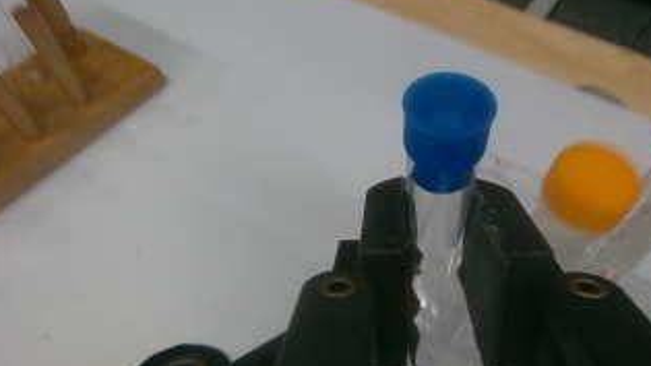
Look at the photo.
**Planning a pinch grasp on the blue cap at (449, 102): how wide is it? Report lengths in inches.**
roughly 0.5 in

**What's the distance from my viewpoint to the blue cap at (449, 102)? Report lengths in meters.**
roughly 0.066 m

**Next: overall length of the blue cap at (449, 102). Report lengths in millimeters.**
roughly 19 mm

